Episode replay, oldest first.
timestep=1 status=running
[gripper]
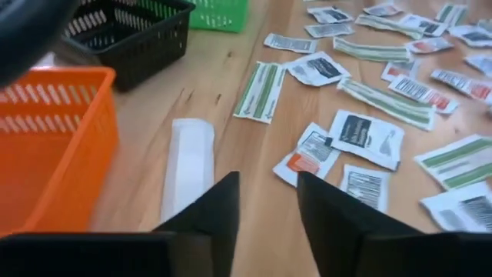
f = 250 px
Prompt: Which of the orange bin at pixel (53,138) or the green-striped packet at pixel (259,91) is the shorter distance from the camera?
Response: the orange bin

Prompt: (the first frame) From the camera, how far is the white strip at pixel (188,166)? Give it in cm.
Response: about 18.2 centimeters

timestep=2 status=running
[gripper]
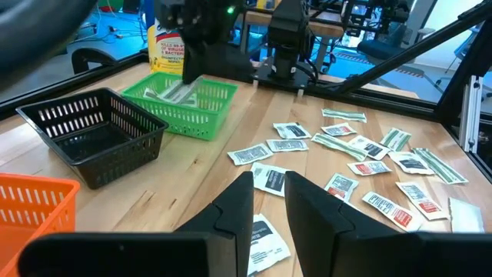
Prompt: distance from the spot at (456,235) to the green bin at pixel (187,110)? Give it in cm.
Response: about 34.4 centimeters

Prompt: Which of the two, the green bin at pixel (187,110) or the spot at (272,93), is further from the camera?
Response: the spot at (272,93)

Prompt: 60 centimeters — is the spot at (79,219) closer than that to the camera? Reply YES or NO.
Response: YES

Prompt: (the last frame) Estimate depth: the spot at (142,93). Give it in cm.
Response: about 41.3 centimeters

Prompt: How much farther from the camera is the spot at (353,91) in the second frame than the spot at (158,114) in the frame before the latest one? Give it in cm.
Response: 36.3 centimeters

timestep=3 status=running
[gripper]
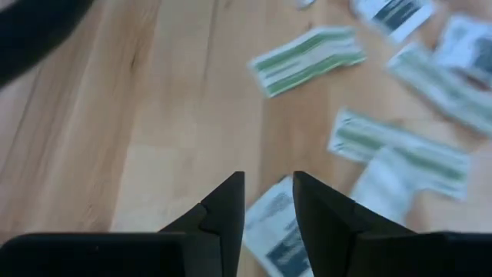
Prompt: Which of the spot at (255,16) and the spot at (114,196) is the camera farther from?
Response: the spot at (255,16)

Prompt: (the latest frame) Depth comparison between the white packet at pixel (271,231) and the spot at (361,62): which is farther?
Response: the spot at (361,62)

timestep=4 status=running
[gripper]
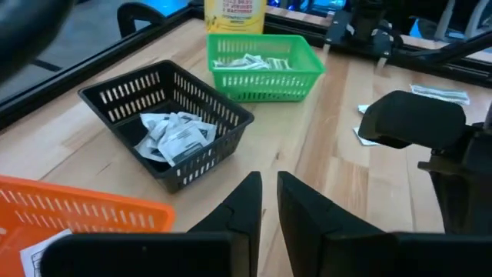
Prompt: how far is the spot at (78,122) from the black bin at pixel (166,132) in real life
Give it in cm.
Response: about 13.1 centimeters

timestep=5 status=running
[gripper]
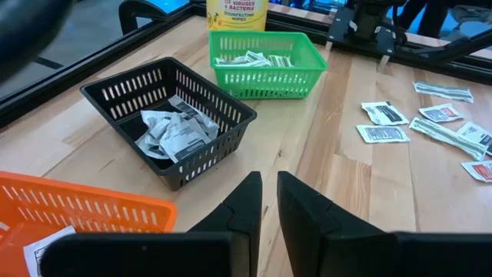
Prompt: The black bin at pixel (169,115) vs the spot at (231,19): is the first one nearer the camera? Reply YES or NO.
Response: YES

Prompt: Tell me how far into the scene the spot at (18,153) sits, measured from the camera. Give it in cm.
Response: about 26.0 centimeters

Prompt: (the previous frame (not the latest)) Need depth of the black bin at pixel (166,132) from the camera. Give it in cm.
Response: about 26.2 centimeters

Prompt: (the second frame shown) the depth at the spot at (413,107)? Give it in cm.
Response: about 55.3 centimeters

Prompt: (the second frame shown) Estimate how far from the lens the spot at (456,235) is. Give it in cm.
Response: about 3.6 centimeters

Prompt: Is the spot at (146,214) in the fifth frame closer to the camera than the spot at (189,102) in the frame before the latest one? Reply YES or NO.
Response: YES

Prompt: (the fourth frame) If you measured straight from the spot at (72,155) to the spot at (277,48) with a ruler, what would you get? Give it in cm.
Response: about 32.6 centimeters

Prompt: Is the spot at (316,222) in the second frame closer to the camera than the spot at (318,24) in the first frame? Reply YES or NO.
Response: YES

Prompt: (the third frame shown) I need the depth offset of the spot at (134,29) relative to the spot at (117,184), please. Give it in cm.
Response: about 3.8 centimeters

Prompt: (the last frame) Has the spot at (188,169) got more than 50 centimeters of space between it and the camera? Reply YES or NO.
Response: NO

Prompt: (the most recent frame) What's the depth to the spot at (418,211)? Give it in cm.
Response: about 24.8 centimeters

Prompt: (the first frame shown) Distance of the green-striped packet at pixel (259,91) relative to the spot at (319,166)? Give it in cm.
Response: about 9.9 centimeters

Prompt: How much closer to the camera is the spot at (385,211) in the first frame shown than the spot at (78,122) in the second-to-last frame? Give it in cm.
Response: 13.8 centimeters

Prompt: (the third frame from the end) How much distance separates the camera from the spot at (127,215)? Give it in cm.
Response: about 14.9 centimeters

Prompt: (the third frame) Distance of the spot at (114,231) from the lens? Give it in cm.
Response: about 15.0 centimeters

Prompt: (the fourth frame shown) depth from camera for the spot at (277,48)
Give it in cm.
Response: about 41.2 centimeters

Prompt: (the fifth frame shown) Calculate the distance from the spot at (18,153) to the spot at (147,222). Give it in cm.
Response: about 19.1 centimeters

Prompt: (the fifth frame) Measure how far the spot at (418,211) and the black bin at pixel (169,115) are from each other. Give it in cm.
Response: about 28.0 centimeters

